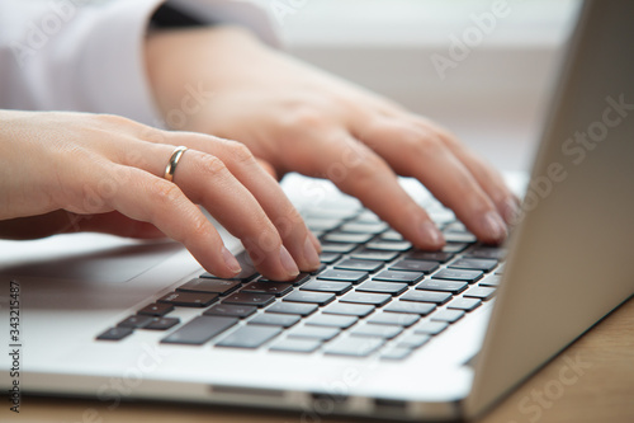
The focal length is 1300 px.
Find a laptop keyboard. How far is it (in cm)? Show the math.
Location: (336, 294)
Edges: (100, 335), (500, 267)
Apparent span = sqrt((500 - 100)^2 + (335 - 267)^2) = 406 px
Actual span ≈ 16.0 cm
Distance from the camera = focal length * actual span / apparent span = 1300 * 16.0 / 406 = 51.2 cm
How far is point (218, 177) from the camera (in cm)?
55.5
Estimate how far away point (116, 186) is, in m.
0.538
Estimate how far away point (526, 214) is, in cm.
42.6
